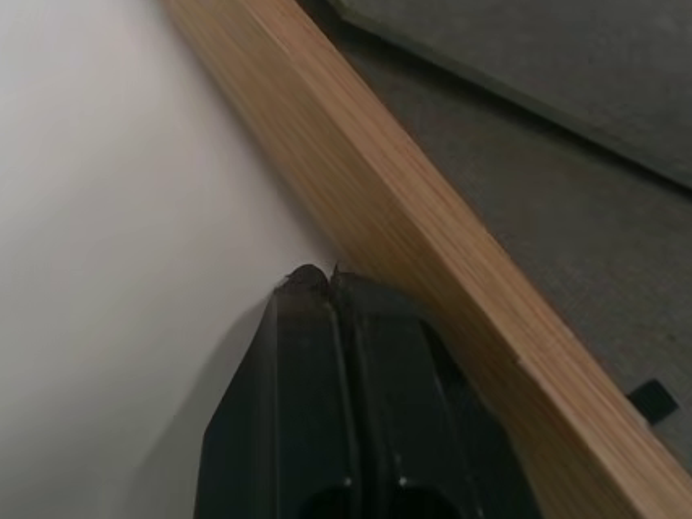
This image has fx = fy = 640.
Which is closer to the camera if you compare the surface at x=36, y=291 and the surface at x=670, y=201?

That would be the surface at x=36, y=291.

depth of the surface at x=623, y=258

That's 11.0 centimeters.

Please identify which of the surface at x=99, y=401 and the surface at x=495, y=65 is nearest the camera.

The surface at x=99, y=401, I think.

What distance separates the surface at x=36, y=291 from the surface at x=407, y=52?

Straight line: 7.6 centimeters.

